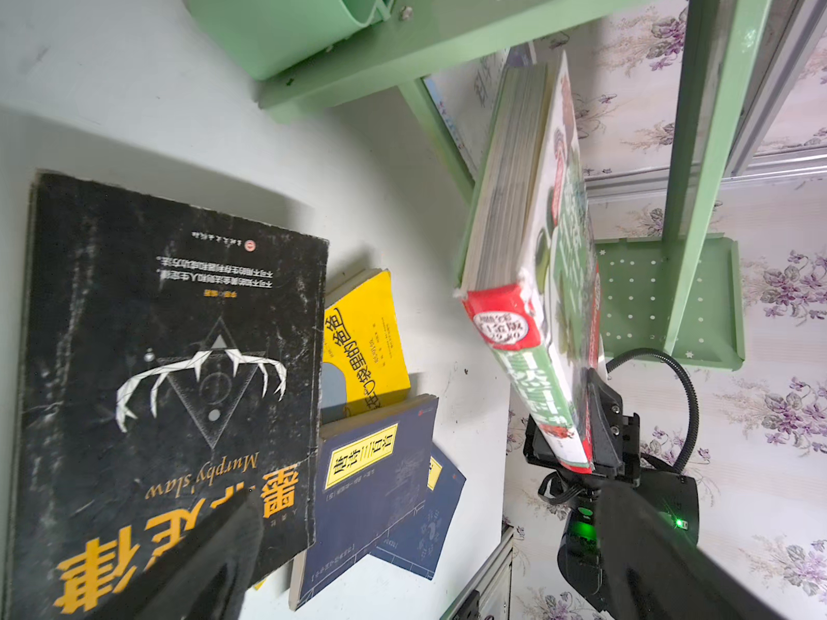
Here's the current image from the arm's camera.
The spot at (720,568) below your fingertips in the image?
Yes.
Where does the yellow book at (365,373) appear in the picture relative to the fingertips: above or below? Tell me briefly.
The yellow book at (365,373) appears above the fingertips in the picture.
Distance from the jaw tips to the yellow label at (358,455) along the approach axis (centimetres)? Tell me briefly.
15.4 centimeters.
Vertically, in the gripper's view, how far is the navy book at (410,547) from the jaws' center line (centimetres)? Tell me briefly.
Just 34.4 centimeters down.
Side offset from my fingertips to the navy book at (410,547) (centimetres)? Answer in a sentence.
I'd say 2.8 centimeters to the left.
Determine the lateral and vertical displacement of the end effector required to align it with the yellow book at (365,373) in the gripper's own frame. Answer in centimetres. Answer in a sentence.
The sideways and vertical offset from the gripper's axis to the yellow book at (365,373) is 6.4 centimeters to the left and 11.3 centimeters down.
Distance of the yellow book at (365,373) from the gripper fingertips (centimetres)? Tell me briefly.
Around 24.2 centimeters, I'd say.
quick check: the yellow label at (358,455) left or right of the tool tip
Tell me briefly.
Left for the yellow label at (358,455).
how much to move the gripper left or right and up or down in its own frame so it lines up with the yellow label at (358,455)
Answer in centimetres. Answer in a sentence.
Move the gripper 6.5 centimeters to the left and 15.8 centimeters down.
